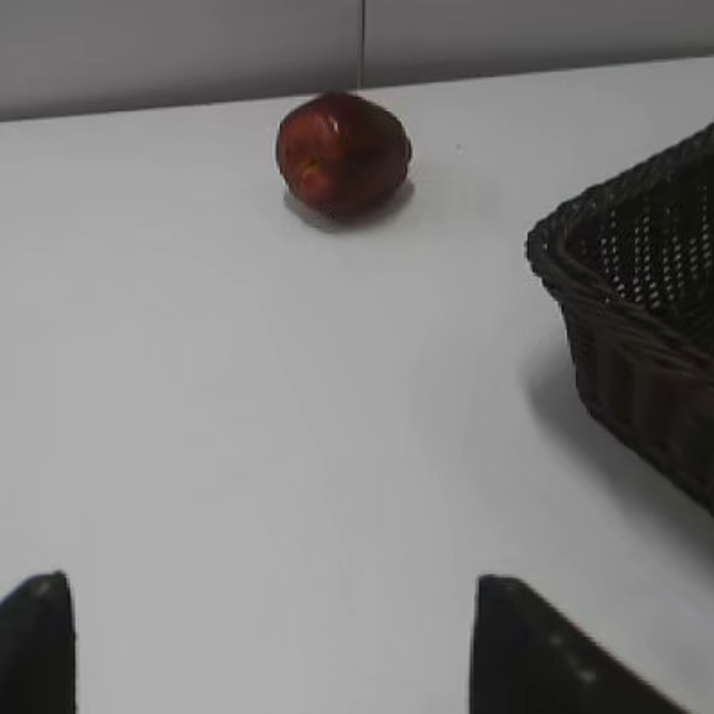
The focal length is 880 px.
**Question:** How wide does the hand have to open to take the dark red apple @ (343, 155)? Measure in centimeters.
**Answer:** 8.3 centimeters.

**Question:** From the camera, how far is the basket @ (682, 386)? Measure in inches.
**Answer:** 13.3 inches.

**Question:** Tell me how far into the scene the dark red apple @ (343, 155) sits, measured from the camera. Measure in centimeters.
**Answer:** 55.2 centimeters.

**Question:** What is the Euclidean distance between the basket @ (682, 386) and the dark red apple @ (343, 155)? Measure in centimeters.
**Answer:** 28.2 centimeters.

